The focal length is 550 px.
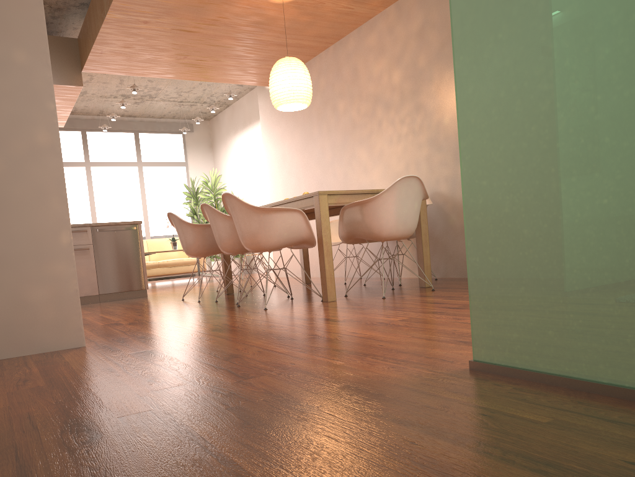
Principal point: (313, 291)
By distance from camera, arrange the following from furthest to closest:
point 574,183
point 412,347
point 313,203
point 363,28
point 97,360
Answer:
point 363,28 > point 313,203 > point 97,360 > point 412,347 > point 574,183

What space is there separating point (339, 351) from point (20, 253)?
1.71 meters

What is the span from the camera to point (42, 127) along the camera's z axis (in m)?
2.74

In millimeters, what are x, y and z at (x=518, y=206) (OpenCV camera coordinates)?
(545, -226, 1453)

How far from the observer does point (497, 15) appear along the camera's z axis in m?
1.44

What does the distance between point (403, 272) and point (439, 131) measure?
1513 mm

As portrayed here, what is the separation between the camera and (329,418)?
1311 millimetres

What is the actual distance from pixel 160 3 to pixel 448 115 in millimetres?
2877

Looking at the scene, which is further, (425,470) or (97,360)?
(97,360)

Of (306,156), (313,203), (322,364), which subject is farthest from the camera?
(306,156)

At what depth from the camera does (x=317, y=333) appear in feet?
8.54

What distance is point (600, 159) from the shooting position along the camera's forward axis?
1.25m

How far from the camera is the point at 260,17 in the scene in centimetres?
559

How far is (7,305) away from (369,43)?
4.77m

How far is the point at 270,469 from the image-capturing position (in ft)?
3.39

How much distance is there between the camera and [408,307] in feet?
10.9

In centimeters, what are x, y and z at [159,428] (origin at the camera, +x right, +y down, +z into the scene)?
(-38, 34, 135)

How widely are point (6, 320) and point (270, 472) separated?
2201 mm

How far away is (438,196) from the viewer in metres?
5.34

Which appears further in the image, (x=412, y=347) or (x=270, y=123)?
(x=270, y=123)

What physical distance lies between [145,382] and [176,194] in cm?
1045

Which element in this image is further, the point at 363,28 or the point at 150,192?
the point at 150,192

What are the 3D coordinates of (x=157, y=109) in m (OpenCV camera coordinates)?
(-3.08, -3.61, 10.83)
